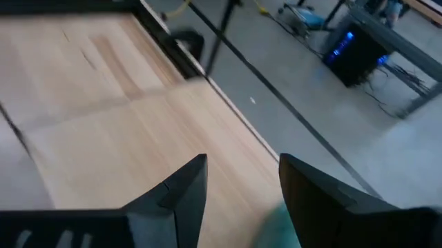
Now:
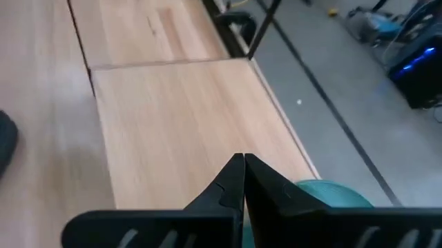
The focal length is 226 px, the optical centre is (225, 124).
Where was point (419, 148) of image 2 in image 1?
[360, 121]
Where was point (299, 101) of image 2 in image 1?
[253, 100]
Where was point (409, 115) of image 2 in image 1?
[346, 93]
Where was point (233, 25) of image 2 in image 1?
[179, 43]
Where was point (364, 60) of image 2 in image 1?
[300, 51]
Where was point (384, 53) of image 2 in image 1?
[315, 42]
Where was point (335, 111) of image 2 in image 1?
[286, 103]
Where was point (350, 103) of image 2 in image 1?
[297, 93]
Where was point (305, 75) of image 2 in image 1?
[252, 74]
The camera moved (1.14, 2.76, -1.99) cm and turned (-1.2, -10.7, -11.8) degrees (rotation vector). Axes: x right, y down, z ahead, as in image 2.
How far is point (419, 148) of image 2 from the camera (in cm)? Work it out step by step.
Same point in image 1: (360, 121)
Lens distortion: small
Corrected for the turn = (360, 121) rotated by (1.2, 10.7, 11.8) degrees = (423, 152)
Shift in x = 423 − 419 = 4 px, too small to triangulate
Estimated depth ≈ 191.6 cm
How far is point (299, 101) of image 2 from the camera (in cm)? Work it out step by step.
Same point in image 1: (253, 100)
Lens distortion: small
Corrected for the turn = (253, 100) rotated by (1.2, 10.7, 11.8) degrees = (302, 105)
Shift in y = 105 − 101 = 4 px, too small to triangulate
Estimated depth ≈ 174.7 cm
